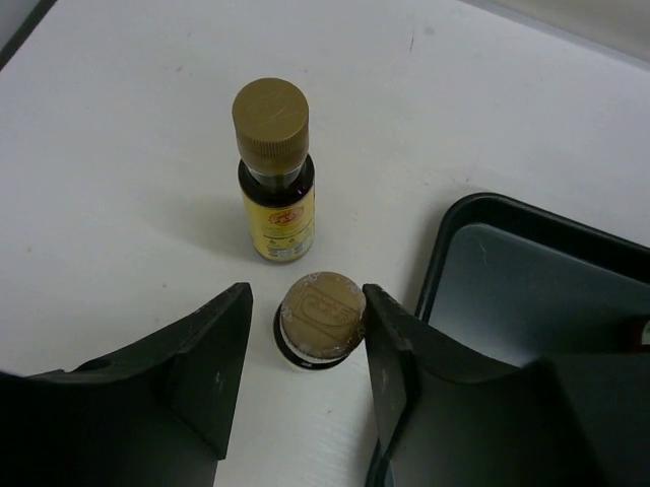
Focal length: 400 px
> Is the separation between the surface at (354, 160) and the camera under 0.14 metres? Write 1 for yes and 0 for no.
0
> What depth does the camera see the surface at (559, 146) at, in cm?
32.5
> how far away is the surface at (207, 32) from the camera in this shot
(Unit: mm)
334
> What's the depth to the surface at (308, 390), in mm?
261
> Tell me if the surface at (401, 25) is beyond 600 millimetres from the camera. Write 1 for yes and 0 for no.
0
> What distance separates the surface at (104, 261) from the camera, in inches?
10.8
